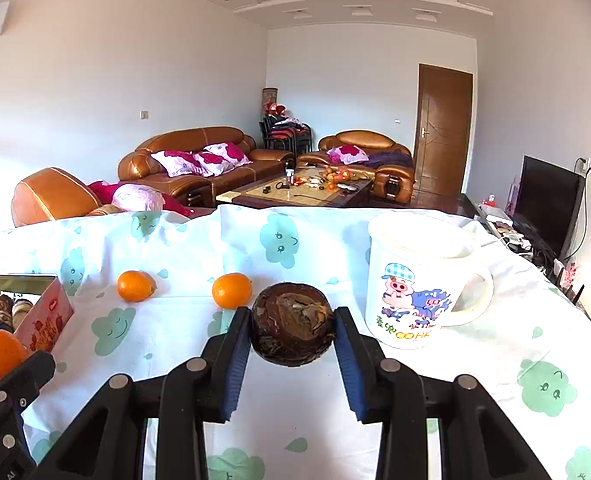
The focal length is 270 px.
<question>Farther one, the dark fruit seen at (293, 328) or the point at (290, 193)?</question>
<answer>The point at (290, 193).</answer>
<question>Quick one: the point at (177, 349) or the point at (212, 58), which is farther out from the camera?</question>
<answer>The point at (212, 58).</answer>
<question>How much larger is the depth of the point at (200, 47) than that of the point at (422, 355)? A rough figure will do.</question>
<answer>96 inches.</answer>
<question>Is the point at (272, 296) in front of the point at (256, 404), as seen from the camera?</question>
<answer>Yes.</answer>
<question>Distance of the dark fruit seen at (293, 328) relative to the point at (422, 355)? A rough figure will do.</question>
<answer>6 inches.</answer>
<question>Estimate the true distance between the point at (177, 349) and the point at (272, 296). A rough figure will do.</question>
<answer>5 inches.</answer>
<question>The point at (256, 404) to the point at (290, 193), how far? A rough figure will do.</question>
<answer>65 inches.</answer>
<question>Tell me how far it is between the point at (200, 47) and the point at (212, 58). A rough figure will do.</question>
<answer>11 inches.</answer>
